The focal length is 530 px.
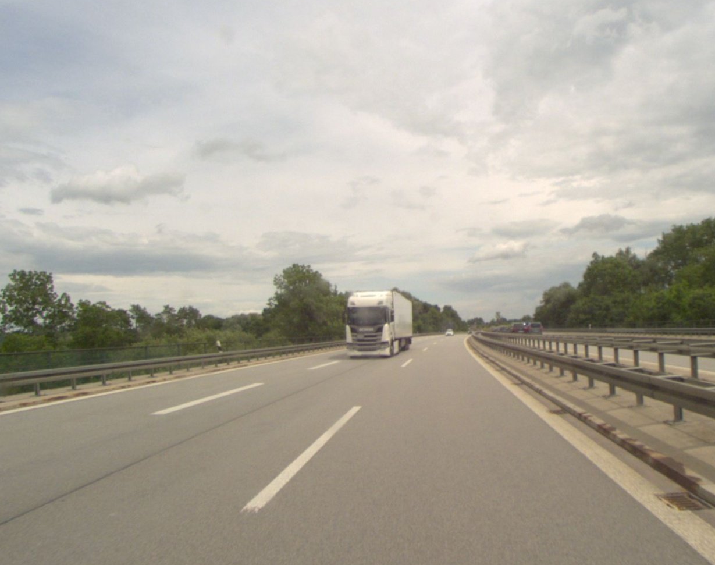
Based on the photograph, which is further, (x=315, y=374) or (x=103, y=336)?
(x=103, y=336)

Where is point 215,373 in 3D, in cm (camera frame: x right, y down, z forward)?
(-556, 379, 2235)

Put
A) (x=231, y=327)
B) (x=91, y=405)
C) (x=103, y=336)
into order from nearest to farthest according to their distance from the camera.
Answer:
1. (x=91, y=405)
2. (x=103, y=336)
3. (x=231, y=327)

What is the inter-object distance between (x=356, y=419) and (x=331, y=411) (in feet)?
4.45

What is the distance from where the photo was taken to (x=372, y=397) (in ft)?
41.9

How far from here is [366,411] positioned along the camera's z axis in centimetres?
1075

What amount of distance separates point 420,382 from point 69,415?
8939mm

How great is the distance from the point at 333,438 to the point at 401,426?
4.21 feet

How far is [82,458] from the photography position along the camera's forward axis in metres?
7.62

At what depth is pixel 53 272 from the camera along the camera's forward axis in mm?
64860

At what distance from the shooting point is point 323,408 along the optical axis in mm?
11395

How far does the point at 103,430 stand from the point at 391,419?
5.09m

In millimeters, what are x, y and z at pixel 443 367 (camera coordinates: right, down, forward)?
(3694, 3555, 21335)

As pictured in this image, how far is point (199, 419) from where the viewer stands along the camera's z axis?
1083 cm

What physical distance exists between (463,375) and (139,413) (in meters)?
9.92

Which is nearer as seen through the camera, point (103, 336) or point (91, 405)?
point (91, 405)

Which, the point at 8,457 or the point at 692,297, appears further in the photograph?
the point at 692,297

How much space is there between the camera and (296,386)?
54.0ft

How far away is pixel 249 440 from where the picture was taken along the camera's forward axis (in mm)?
8304

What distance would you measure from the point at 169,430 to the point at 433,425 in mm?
4591

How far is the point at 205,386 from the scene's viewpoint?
17.1 m

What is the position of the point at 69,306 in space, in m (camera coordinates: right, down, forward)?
(-32.18, 3.16, 66.10)

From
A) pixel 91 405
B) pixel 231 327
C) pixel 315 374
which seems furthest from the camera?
pixel 231 327
